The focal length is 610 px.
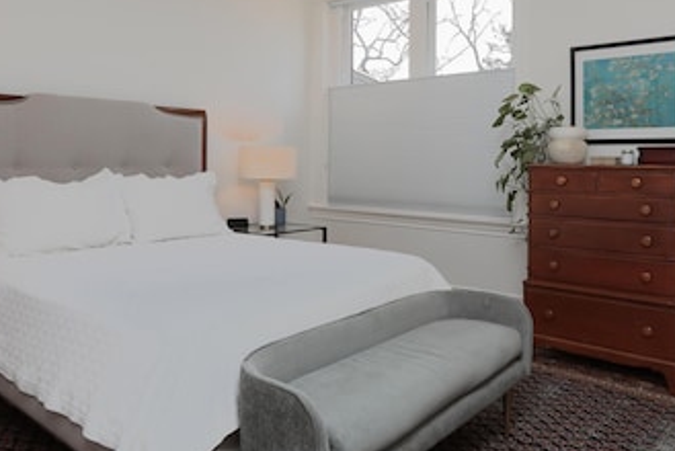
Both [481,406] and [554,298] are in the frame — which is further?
[554,298]

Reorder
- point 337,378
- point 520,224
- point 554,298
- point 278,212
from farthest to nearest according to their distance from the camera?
point 278,212, point 520,224, point 554,298, point 337,378

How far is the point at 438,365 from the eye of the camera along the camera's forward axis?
7.25ft

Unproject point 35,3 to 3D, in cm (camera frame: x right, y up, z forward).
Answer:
(-176, 132, 364)

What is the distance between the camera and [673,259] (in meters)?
2.99

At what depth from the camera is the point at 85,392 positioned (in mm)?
2103

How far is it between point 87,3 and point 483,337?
3.14m

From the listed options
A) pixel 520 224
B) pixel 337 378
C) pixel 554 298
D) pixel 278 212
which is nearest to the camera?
pixel 337 378

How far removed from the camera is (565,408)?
2907mm

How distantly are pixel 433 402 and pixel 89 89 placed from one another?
3.00 m

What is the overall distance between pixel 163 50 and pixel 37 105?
98 centimetres

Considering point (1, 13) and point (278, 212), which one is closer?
point (1, 13)

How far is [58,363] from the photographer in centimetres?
226

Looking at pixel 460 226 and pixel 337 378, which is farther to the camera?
pixel 460 226

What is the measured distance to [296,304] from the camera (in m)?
2.26

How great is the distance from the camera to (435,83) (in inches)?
178

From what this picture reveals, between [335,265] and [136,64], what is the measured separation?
7.41ft

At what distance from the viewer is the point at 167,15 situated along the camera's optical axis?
4242 millimetres

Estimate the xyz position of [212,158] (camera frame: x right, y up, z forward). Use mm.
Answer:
(-922, 523, 4679)

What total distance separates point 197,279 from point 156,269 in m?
0.31

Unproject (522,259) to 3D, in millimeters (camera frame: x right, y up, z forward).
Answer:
(1296, -226, 4180)

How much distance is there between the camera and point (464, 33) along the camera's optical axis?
4.43 metres

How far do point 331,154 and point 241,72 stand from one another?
107 cm
